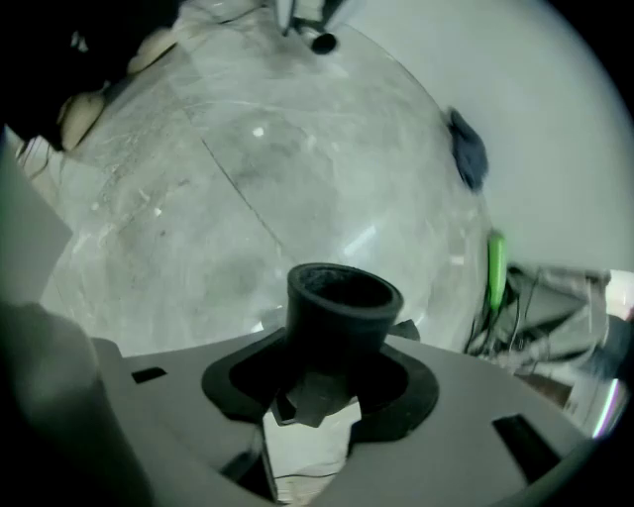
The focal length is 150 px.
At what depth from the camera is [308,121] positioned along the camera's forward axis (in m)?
0.14

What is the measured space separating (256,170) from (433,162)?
26.6 cm

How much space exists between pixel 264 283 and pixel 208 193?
10.6 centimetres

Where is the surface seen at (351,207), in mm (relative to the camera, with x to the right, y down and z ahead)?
(35, -51, 158)

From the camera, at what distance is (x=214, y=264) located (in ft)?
0.42

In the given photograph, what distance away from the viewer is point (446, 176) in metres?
0.20

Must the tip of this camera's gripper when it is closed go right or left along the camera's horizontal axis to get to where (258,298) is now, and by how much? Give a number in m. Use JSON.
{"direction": "left", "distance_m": 0.055}

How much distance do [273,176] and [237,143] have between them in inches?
2.23

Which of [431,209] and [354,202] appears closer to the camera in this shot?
[354,202]

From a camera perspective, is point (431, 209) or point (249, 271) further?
point (431, 209)

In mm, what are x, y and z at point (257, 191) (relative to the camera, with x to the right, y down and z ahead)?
(-60, -60, 133)

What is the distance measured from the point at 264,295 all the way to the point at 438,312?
11.06 inches

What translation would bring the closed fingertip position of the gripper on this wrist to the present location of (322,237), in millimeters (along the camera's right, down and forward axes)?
(10, -70, 46)

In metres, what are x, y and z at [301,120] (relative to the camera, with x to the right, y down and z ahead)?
(-0.020, -0.151, 0.136)

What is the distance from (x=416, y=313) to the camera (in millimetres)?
198

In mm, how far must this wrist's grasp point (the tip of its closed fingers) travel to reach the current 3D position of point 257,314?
68

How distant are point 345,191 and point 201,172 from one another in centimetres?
15.2

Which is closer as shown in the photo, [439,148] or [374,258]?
[374,258]

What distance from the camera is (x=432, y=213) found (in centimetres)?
19.1

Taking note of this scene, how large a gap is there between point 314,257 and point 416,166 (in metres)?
0.20

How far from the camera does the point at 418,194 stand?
181 mm

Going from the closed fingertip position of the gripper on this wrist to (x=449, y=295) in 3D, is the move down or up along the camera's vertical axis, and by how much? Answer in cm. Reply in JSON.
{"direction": "down", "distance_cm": 2.4}

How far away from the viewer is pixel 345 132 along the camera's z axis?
0.488 ft

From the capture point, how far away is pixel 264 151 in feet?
0.43

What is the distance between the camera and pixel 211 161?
118mm
